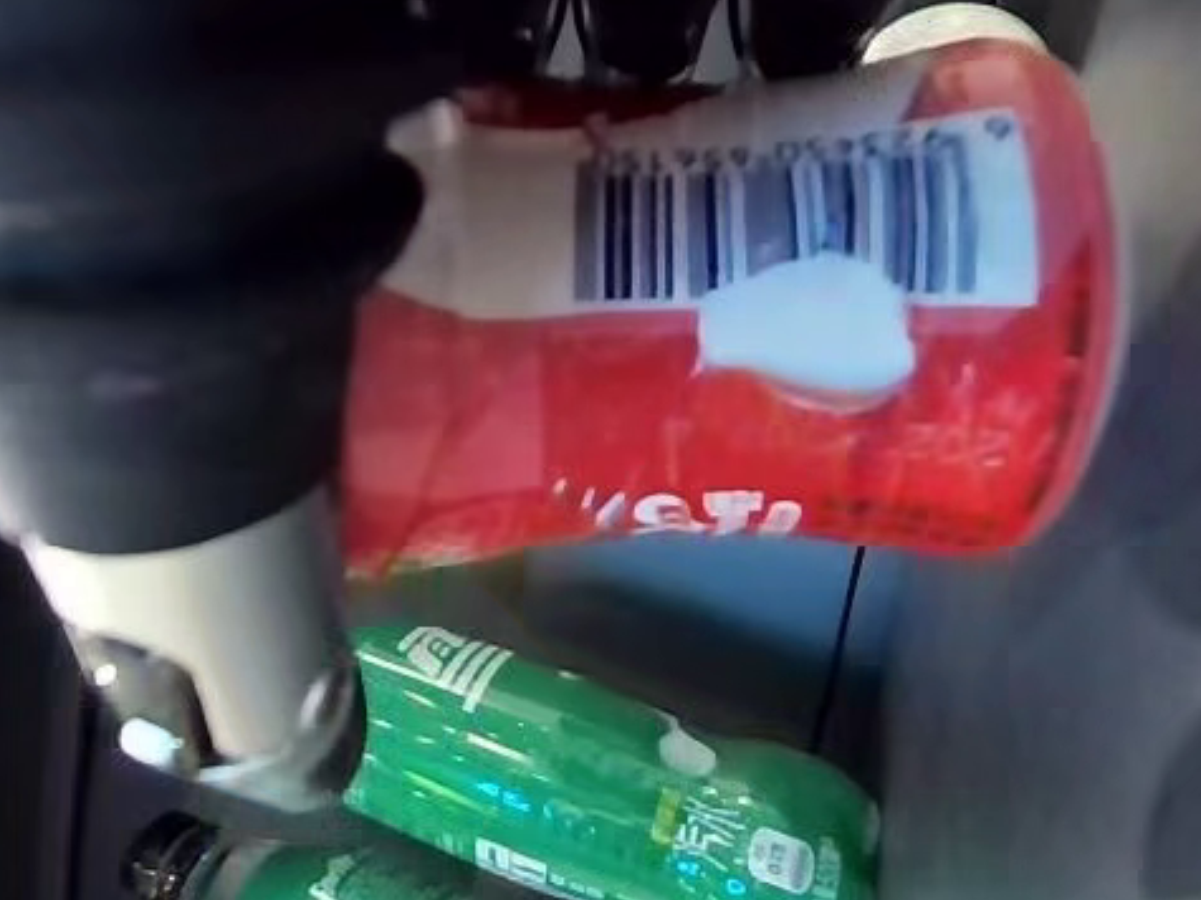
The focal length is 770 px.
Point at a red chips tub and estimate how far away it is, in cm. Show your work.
Location: (812, 307)
Endpoints: (721, 98), (735, 532)
Apparent size = sqrt((735 - 721)**2 + (532 - 98)**2) = 434 px
Real size ~ 5.0 cm
Depth = focal length * real size / apparent size = 770 * 5.0 / 434 = 8.9 cm
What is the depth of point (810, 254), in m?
0.081
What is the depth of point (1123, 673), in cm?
8.9
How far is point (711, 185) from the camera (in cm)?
8.5
